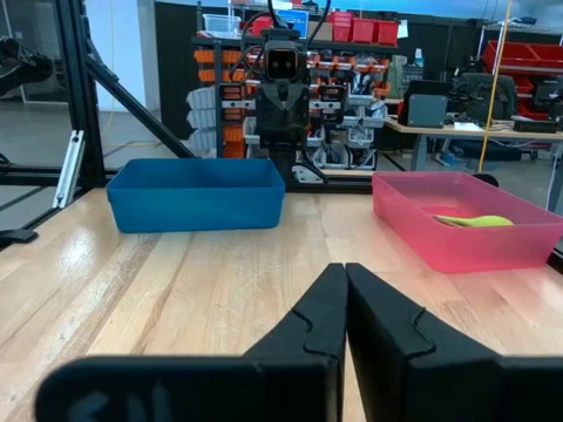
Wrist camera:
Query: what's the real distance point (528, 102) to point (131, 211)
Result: Around 154.8 in.
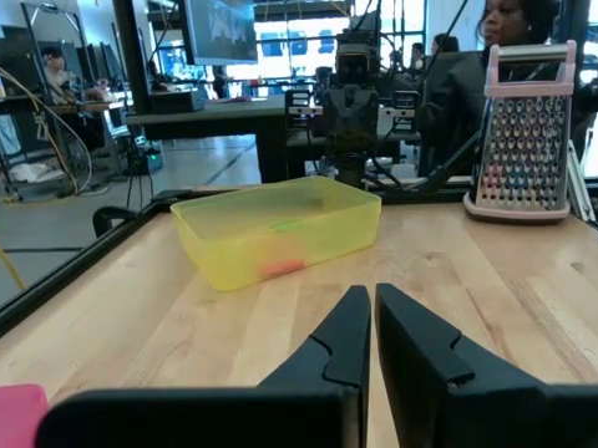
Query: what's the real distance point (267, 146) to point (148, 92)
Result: Around 13.8 in.
